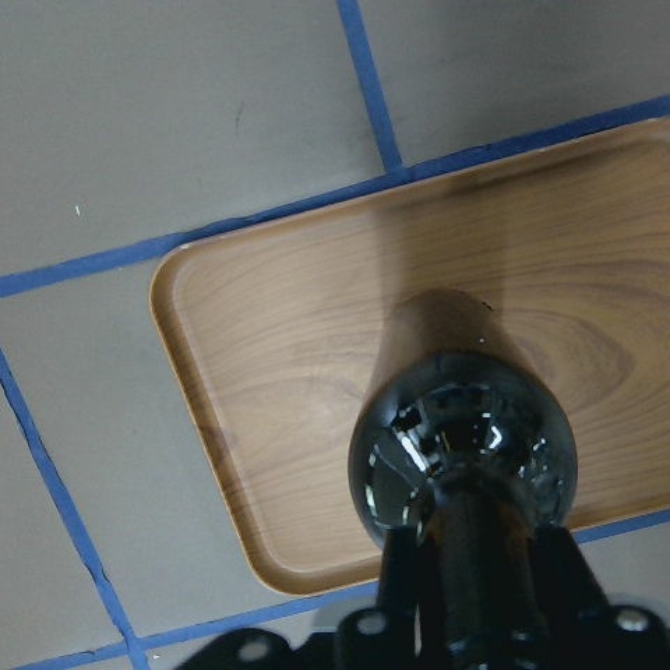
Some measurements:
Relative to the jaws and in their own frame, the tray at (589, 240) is 7.7 cm to the right, 8.9 cm up and 20.5 cm forward.
